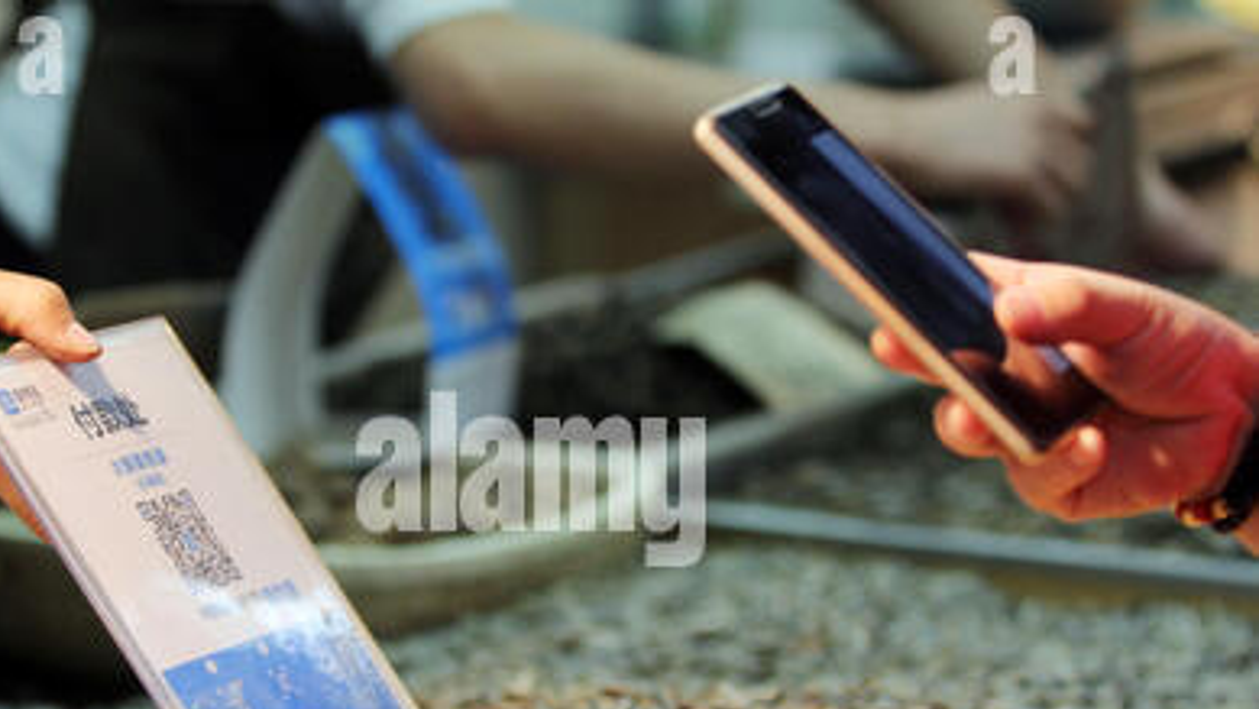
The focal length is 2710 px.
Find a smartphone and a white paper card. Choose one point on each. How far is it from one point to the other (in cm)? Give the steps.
Smartphone: pixel (898, 267), depth ≈ 90.7 cm
White paper card: pixel (215, 594), depth ≈ 79.7 cm
Gap across the image ≈ 24.1 cm
Depth gap = 90.7 - 79.7 = 11.0 cm
Distance = √(gap across the image² + depth gap²) = √(24.1² + 11.0²) = 26.5 cm
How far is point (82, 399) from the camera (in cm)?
79.9
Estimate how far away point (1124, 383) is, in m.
0.991
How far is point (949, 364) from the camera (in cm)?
91.1
